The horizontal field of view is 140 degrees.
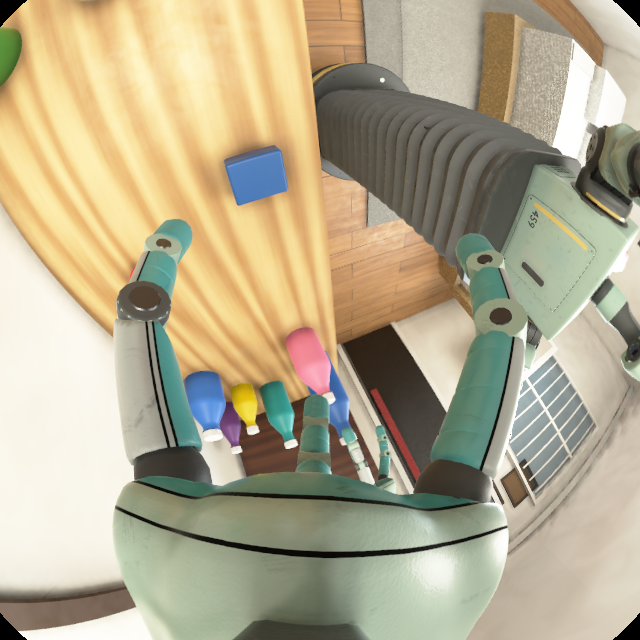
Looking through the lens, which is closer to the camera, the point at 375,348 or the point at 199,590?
the point at 199,590

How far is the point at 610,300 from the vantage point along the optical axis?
0.817 feet

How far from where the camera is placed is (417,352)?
254.1 cm

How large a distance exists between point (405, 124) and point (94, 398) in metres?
0.77

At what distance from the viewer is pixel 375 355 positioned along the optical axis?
250.7 centimetres

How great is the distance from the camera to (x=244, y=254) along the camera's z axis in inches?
15.77

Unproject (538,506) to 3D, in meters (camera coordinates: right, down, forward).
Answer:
(2.076, 1.772, 1.395)

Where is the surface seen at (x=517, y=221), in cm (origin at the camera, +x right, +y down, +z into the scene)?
(37.4, -18.6, 37.2)

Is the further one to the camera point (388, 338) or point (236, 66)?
point (388, 338)

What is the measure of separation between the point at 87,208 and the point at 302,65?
0.33m

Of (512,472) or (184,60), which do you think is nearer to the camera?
(184,60)

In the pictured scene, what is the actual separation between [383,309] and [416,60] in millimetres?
2072

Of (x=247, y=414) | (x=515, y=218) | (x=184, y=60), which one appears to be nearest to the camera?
(x=184, y=60)

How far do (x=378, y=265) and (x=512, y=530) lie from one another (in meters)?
2.72

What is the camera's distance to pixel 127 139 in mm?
195

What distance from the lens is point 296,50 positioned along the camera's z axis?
0.618 ft

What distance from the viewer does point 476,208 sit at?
351 mm

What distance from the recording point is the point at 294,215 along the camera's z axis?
15.00 inches

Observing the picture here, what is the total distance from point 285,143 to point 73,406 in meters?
0.47

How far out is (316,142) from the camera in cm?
29.9

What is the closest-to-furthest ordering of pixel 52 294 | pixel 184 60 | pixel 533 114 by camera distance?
pixel 184 60
pixel 52 294
pixel 533 114

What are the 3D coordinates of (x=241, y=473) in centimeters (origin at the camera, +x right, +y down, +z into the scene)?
(-27.6, 54.0, 78.4)

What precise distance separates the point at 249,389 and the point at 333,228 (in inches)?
45.35
